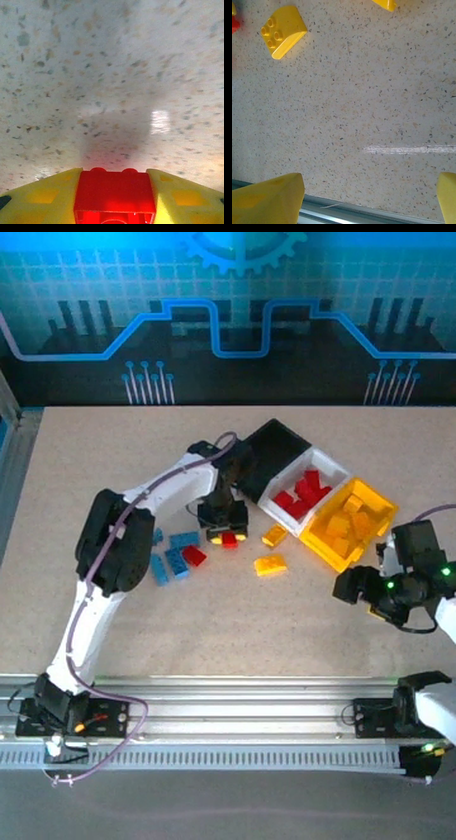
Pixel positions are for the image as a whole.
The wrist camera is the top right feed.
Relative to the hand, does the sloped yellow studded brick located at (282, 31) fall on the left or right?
Left.
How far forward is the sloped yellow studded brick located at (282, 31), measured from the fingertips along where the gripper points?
5.9 inches.
